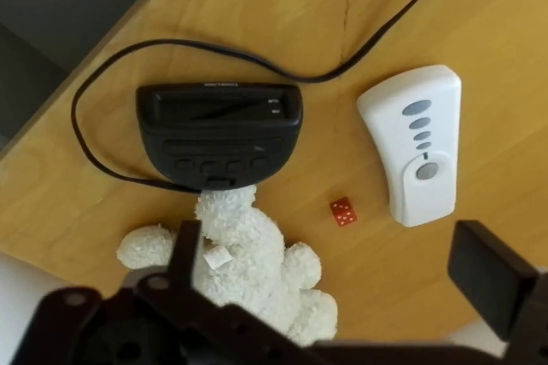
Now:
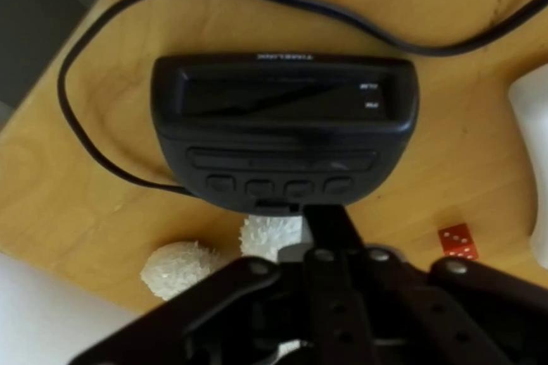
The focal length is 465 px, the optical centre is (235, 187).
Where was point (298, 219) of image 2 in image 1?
[235, 192]
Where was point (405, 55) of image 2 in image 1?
[293, 82]
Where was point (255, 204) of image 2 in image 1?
[207, 180]
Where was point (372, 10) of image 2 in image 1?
[271, 56]
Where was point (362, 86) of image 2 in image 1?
[269, 101]
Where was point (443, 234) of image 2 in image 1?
[333, 205]
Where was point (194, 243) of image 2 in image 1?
[158, 225]
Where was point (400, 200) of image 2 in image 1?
[302, 182]
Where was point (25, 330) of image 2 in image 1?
[8, 321]
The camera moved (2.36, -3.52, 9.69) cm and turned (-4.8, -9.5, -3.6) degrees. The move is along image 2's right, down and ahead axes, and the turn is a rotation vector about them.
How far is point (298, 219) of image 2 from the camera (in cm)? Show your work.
Same point in image 1: (235, 192)
Lens distortion: small
With the camera's turn undone = (235, 192) rotated by (4.8, 9.5, 3.6) degrees = (314, 155)
Parallax in y = 155 - 219 = -64 px
Pixels from centre = 155 - 187 = -32 px
Depth = (focal length * move down - pixels from centre * move ahead) / parallax = (465 * (-3.52) - (-32) * 9.69) / (-64) = (-1636.8 - (-310.08)) / (-64) = -1326.72 / (-64) = 20.7 cm
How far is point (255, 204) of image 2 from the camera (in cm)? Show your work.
Same point in image 1: (207, 180)
Lens distortion: small
With the camera's turn undone = (207, 180) rotated by (4.8, 9.5, 3.6) degrees = (286, 141)
Parallax in y = 141 - 204 = -63 px
Pixels from centre = 141 - 187 = -46 px
Depth = (focal length * move down - pixels from centre * move ahead) / parallax = (465 * (-3.52) - (-46) * 9.69) / (-63) = (-1636.8 - (-445.74)) / (-63) = -1191.06 / (-63) = 18.9 cm
